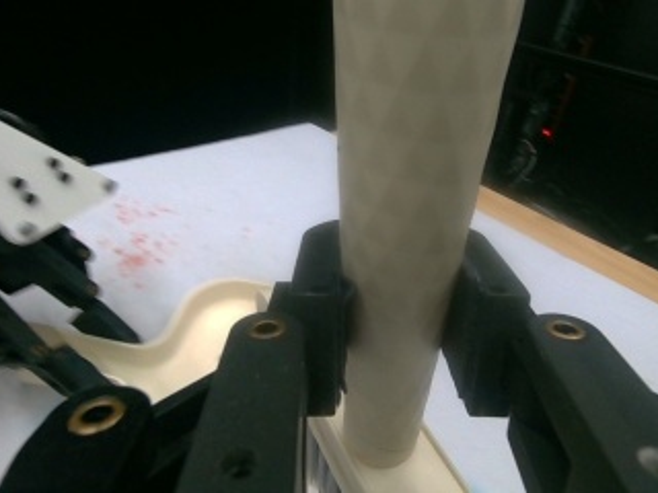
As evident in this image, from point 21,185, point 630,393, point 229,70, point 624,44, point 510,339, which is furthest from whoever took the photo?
point 624,44

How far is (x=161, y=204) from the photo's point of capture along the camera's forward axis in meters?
0.440

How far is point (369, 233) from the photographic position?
7.6cm

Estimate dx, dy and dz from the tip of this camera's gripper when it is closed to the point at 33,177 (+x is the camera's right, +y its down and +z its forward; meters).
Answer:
(-0.137, -0.035, 0.080)

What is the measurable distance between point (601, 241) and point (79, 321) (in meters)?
1.876

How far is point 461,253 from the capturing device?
0.082 metres

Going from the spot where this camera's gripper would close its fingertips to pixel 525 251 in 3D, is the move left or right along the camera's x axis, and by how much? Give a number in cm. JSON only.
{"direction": "right", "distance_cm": 17.7}

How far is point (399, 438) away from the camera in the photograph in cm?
11.8

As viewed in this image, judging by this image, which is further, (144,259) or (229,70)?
(229,70)

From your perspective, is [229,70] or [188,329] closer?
[188,329]

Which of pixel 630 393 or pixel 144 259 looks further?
pixel 144 259

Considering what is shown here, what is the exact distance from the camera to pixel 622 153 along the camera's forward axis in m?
1.579

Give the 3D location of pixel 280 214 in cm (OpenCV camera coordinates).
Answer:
(-4.7, -3.1, 44.4)

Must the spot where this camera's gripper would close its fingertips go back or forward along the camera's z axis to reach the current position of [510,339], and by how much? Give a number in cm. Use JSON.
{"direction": "back", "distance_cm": 3.7}

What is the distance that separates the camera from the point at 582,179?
5.768 feet

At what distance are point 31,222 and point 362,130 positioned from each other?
0.560ft

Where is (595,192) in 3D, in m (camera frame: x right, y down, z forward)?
(1.061, -0.217, 1.715)

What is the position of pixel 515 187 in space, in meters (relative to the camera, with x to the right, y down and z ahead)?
(0.807, -0.254, 1.891)

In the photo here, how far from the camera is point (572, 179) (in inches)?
71.12

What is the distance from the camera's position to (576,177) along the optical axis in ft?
5.854

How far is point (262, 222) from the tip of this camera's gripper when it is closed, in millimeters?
327

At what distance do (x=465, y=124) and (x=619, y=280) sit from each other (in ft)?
1.495

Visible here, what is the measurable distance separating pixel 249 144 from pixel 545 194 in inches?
67.77

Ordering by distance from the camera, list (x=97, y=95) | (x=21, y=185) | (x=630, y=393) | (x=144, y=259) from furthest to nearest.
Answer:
(x=97, y=95)
(x=144, y=259)
(x=21, y=185)
(x=630, y=393)

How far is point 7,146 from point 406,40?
0.629ft

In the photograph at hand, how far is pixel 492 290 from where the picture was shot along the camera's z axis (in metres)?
0.076
